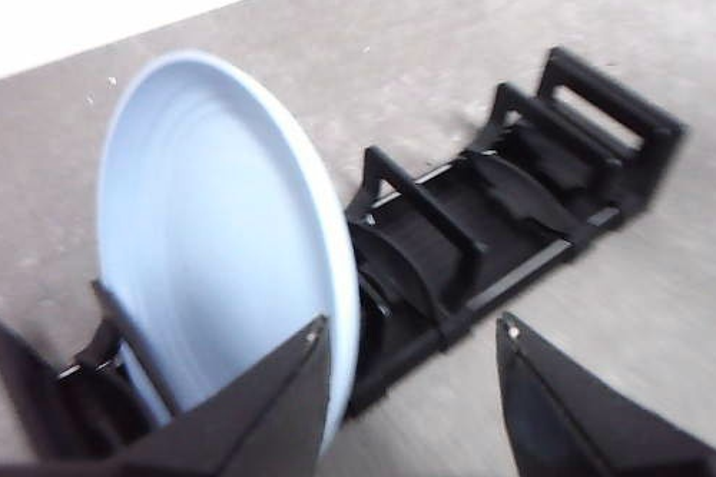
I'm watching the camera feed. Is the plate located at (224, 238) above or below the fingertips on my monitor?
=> The plate located at (224, 238) appears above the fingertips in the photo.
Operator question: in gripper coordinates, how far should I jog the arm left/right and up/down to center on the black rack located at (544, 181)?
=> Move the gripper 9 cm to the right and 8 cm down.
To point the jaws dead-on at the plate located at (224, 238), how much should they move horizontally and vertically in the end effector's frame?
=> To center the plate located at (224, 238) on the tool axis, the gripper moves 9 cm to the left and 6 cm down.
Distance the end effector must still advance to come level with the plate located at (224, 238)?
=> 18 cm or so.
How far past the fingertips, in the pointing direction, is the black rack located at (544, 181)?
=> About 33 cm along the axis.
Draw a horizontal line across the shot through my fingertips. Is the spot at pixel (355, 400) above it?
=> No.
